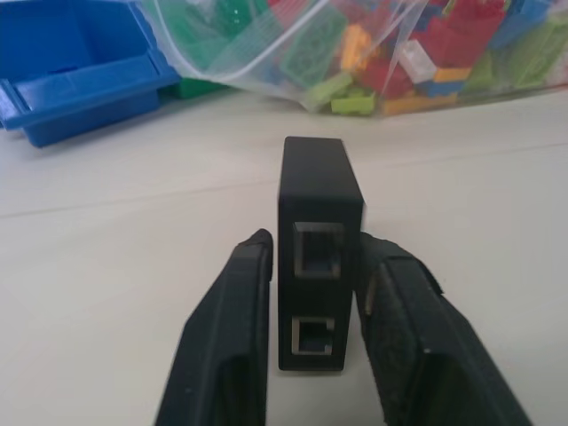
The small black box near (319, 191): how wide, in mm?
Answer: 19 millimeters.
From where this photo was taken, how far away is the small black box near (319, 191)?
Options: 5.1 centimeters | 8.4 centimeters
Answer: 8.4 centimeters
